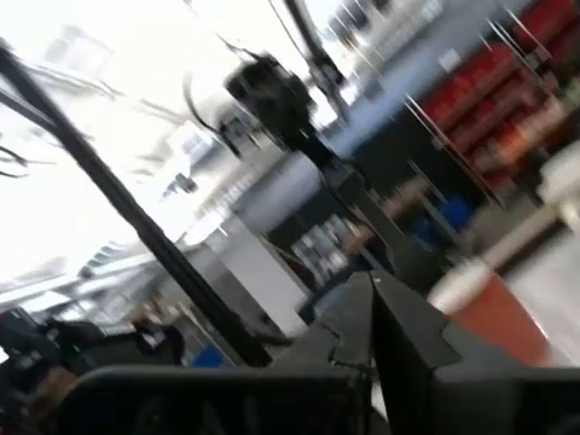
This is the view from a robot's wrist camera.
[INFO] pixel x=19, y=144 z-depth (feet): 9.6
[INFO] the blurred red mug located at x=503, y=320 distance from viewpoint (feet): 1.4
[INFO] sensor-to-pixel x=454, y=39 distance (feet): 12.9
